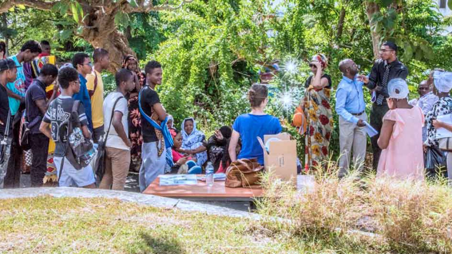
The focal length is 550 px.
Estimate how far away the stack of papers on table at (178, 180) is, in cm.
565.6
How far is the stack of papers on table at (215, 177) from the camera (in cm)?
580.5
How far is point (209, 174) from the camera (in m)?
5.465
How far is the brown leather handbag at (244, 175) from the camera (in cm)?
521.1
